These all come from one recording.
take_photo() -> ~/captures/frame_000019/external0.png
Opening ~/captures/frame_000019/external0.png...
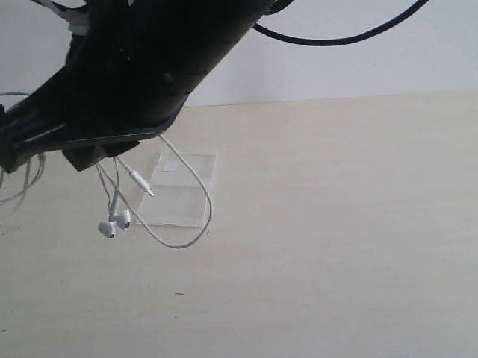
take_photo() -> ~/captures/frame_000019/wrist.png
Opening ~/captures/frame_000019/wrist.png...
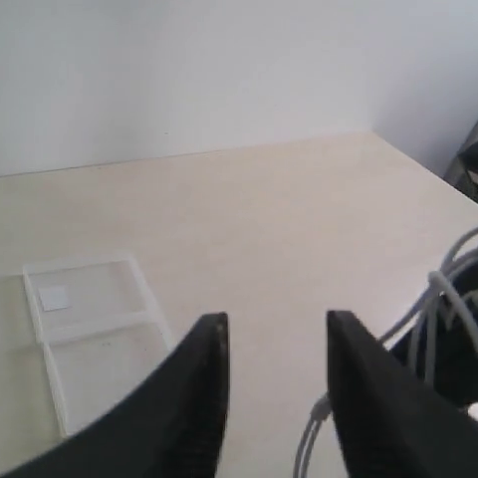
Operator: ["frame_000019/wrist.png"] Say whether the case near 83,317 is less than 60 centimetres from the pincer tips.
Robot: yep
